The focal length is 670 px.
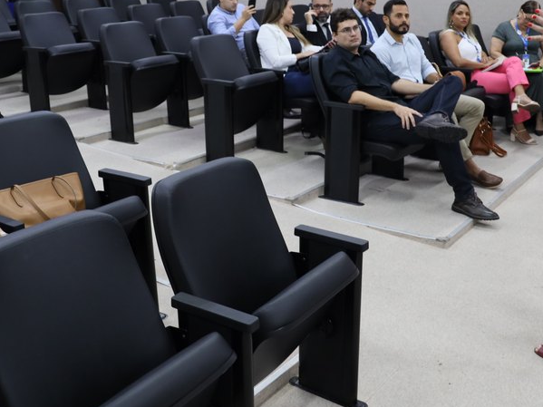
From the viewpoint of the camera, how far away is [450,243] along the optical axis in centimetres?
335

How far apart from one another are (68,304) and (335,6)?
662cm

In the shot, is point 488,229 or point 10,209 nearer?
point 10,209

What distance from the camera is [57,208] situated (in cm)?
232

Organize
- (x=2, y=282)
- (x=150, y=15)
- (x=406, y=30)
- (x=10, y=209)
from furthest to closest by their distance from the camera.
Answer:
(x=150, y=15) > (x=406, y=30) > (x=10, y=209) > (x=2, y=282)

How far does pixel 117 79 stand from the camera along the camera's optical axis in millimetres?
4832

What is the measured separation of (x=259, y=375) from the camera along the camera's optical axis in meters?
1.80

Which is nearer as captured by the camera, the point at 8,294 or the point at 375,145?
the point at 8,294

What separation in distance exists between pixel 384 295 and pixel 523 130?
296 cm

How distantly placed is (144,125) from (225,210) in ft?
12.2

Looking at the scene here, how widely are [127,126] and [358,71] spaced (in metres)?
1.88

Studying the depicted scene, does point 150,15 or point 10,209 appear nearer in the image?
point 10,209

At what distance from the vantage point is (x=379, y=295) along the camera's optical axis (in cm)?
281

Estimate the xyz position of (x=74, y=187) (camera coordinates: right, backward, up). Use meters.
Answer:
(-0.68, -2.40, 0.06)

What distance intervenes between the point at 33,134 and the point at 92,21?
3.99 m

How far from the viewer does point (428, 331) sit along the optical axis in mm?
2532

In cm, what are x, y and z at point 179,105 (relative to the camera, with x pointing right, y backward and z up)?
(-72, -538, 78)

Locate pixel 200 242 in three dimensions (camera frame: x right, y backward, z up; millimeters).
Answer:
(-182, -1770, -100)

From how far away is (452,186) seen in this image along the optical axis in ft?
12.2

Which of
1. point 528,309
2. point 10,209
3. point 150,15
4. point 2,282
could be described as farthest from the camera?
point 150,15

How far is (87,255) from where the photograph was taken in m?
1.50

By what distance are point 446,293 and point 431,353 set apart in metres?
0.51

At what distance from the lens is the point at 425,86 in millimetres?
4212
